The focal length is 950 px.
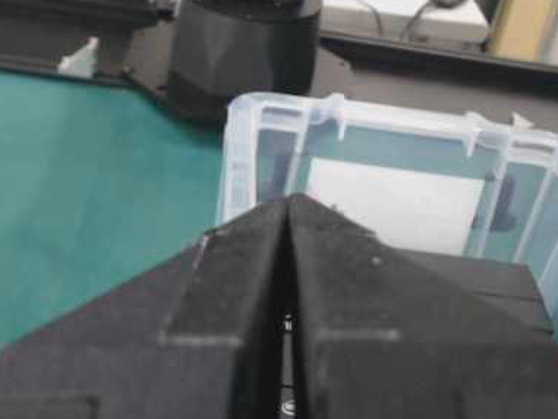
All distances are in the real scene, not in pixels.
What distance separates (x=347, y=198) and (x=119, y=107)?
1.007 ft

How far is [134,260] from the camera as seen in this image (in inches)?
23.38

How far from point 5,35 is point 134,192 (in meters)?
0.25

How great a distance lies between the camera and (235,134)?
17.86 inches

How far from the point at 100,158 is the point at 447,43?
0.58 meters

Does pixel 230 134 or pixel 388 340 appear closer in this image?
pixel 388 340

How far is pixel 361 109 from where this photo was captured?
0.48m

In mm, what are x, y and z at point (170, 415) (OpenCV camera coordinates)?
(-8, 16, 74)

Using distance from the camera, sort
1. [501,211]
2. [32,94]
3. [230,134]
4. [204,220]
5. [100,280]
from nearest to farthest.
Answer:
1. [230,134]
2. [501,211]
3. [100,280]
4. [204,220]
5. [32,94]

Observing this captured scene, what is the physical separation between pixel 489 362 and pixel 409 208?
43.2 centimetres

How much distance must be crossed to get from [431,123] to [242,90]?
0.928 feet

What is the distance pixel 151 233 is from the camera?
619 mm

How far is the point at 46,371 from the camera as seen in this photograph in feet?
0.26

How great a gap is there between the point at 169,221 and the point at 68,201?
0.07 metres

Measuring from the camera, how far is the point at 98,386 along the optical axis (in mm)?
77

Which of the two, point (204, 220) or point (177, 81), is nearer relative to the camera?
point (204, 220)

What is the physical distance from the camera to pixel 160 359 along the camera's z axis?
0.08 m

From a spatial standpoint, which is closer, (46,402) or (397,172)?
(46,402)

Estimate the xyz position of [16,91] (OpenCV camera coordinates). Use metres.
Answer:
(-0.204, -0.092, 0.743)

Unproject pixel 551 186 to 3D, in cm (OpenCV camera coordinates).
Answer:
(14.0, -1.2, 48.6)

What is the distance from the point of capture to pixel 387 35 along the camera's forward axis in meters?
1.11

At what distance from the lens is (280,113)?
476 mm

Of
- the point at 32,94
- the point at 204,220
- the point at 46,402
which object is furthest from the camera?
the point at 32,94
